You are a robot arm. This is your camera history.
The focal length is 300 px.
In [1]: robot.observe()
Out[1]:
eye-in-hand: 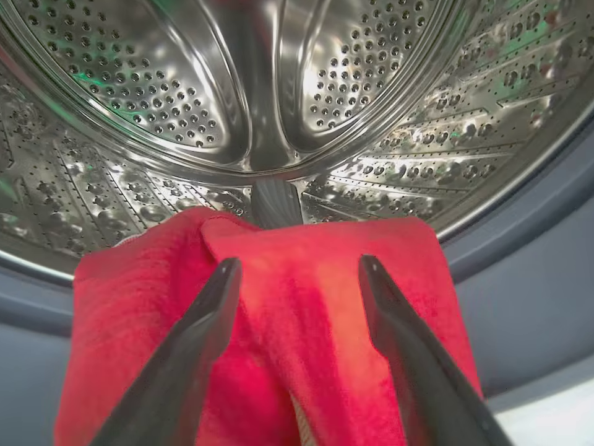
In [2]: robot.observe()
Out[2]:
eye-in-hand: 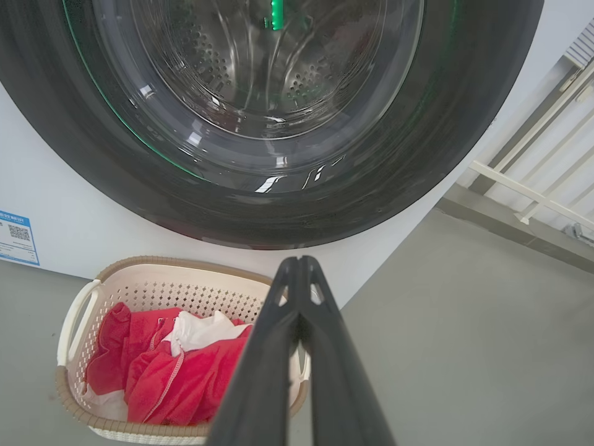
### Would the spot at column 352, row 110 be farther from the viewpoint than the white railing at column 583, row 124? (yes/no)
No.

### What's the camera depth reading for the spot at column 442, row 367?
72.6 cm.

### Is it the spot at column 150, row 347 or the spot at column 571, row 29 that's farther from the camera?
The spot at column 150, row 347.

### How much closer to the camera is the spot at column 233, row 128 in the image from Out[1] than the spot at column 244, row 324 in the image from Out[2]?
9.6 cm.

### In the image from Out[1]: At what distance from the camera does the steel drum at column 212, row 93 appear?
36.7 cm.

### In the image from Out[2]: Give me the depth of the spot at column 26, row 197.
40.6 cm.

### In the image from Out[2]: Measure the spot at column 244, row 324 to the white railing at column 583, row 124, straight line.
152.4 cm.

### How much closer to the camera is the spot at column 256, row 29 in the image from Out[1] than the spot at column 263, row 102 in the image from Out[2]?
6.4 cm.

